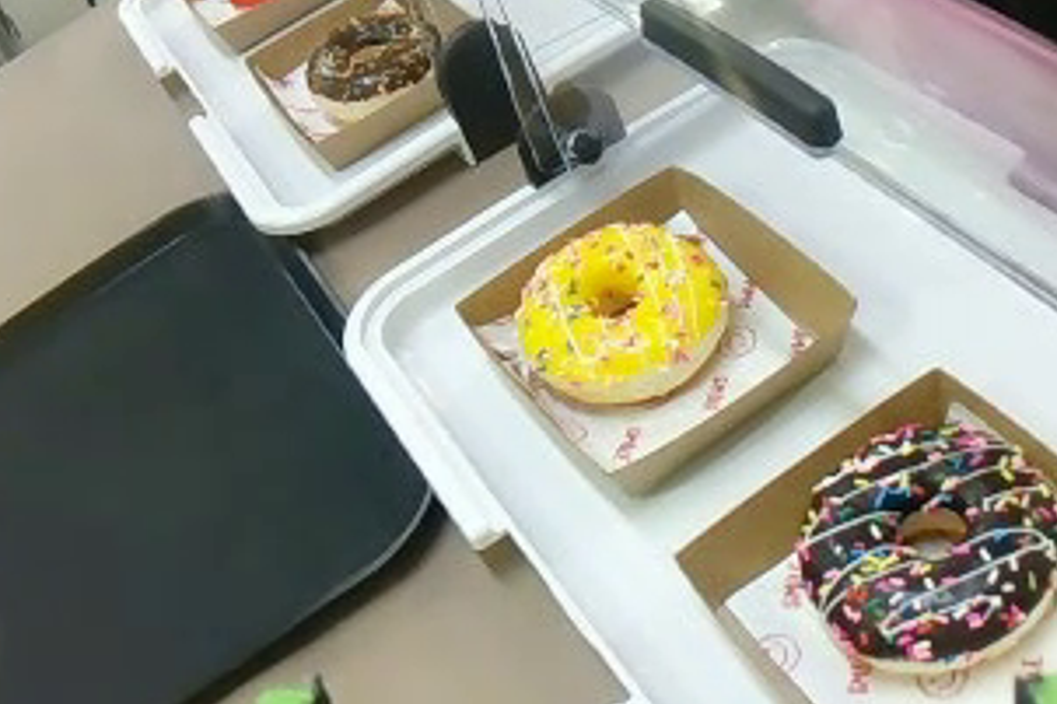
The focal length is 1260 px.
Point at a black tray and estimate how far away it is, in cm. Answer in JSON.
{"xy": [159, 474], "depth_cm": 61.0}
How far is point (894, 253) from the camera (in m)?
0.569
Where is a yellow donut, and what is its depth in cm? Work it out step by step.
Pixel: (617, 323)
Endpoints: (519, 315), (726, 315)
Apparent size = 726 - 519 = 207 px
Real size ≈ 9.2 cm
Depth = focal length × real size / apparent size = 1260 × 9.2 / 207 = 56.0 cm
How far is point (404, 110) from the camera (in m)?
0.739
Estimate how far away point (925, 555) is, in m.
0.415
